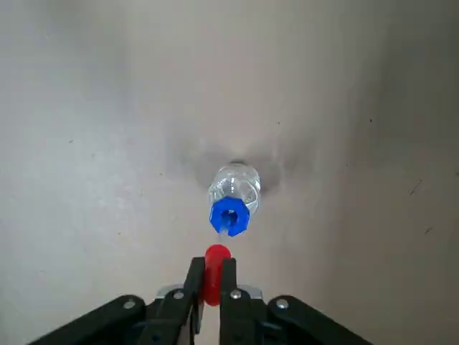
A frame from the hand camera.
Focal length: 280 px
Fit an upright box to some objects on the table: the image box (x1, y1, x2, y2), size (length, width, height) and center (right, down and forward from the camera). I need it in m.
clear bottle: [209, 162, 260, 236], [0.047, 0.044, 0.104], [0.008, 0.017, 0.291] m

